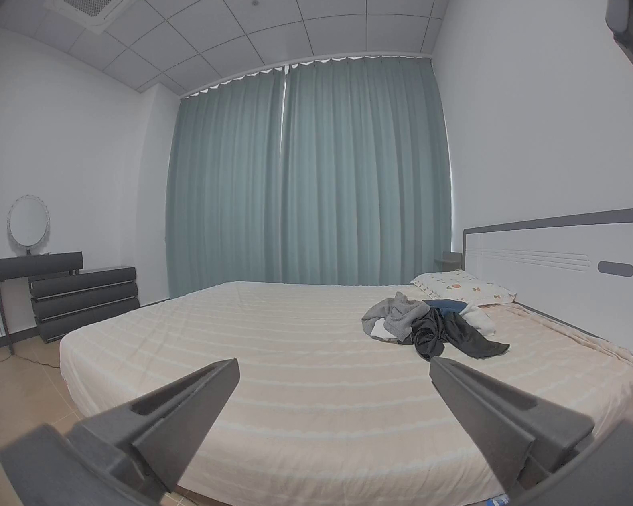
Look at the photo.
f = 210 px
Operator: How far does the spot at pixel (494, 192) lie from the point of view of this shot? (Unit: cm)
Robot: 101.9 centimeters.
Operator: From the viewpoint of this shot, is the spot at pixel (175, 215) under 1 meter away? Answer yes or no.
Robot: No.
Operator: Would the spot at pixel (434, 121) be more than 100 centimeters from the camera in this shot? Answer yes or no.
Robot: Yes.
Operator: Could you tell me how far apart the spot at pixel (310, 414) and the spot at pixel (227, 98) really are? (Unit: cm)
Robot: 310.5 centimeters.
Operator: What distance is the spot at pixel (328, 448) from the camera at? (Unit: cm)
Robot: 26.2 centimeters.
